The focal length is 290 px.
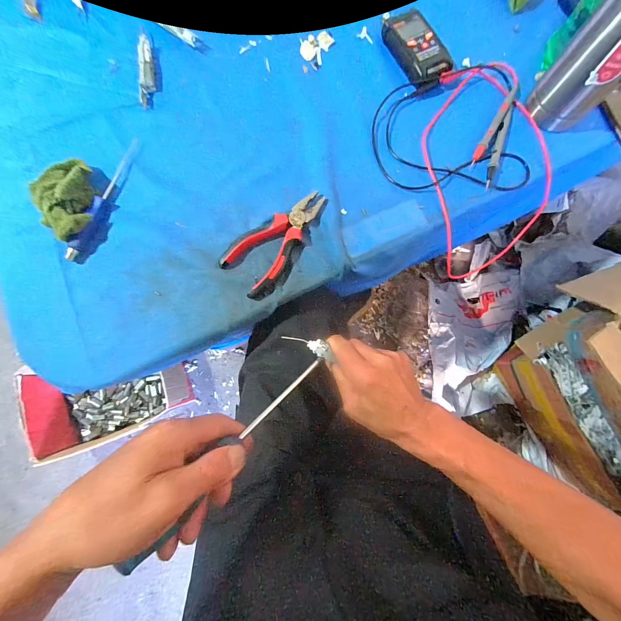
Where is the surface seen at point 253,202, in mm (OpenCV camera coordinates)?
(-77, -147, 396)

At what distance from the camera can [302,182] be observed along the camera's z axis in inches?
15.64

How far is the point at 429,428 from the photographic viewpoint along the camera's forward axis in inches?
11.76

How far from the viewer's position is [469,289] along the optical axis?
993mm

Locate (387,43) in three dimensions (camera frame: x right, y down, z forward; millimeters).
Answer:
(114, -396, 433)

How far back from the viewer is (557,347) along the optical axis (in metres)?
0.748

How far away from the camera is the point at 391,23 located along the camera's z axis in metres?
0.423

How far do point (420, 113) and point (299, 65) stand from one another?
0.196 metres

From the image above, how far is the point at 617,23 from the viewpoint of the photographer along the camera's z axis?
1.017 feet

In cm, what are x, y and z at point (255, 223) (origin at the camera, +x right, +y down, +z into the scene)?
(-7.2, -11.4, 38.5)

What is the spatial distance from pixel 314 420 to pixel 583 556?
26.9cm

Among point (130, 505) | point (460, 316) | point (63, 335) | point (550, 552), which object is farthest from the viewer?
point (460, 316)

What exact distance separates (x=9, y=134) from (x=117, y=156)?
164 mm

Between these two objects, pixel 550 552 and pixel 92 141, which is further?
pixel 92 141

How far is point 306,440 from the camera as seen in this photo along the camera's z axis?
0.380 metres

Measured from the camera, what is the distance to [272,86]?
436mm

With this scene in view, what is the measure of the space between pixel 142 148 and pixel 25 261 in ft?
0.718

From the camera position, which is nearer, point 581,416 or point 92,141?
point 92,141

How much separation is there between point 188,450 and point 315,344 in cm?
17.7

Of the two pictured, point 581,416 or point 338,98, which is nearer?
point 338,98

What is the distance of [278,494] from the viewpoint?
1.142ft

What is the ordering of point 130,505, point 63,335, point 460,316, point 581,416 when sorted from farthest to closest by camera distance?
point 460,316
point 581,416
point 63,335
point 130,505

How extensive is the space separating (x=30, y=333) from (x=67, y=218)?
6.08 inches
